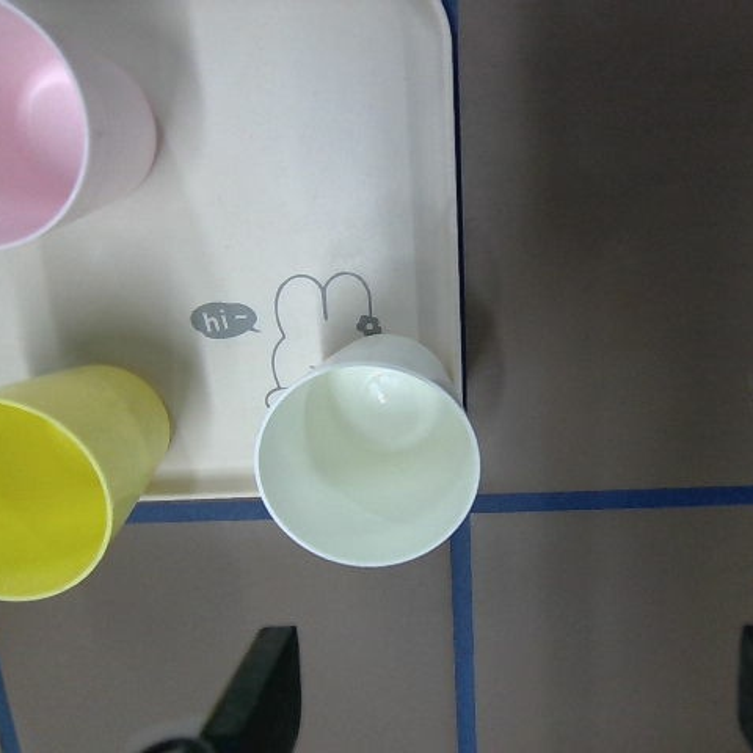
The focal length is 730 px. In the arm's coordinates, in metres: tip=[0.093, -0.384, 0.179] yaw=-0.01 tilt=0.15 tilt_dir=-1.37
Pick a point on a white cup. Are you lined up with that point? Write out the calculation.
White cup: pixel (366, 458)
Going straight down, the gripper lands at: (486, 403)
Offset right in the picture ≈ -0.056 m
Offset up in the picture ≈ -0.023 m
Picture right, in the arm's axes = (cos(yaw), sin(yaw)) = (cos(-0.01), sin(-0.01)) = (1.000, -0.010)
Picture up, in the arm's axes = (-sin(yaw), cos(yaw)) = (0.010, 1.000)
Move = offset right × picture right + offset up × picture up = -0.056 × (1.000, -0.010) + (-0.023) × (0.010, 1.000) = (-0.056, -0.022) m
New position = tip + move = (0.093, -0.384) + (-0.056, -0.022) = (0.037, -0.406) m
Distance to move = √((-0.056)² + (-0.022)²) = 0.060 m
Lined up (within 0.02 m)? 0.060 ≥ 0.02, so no
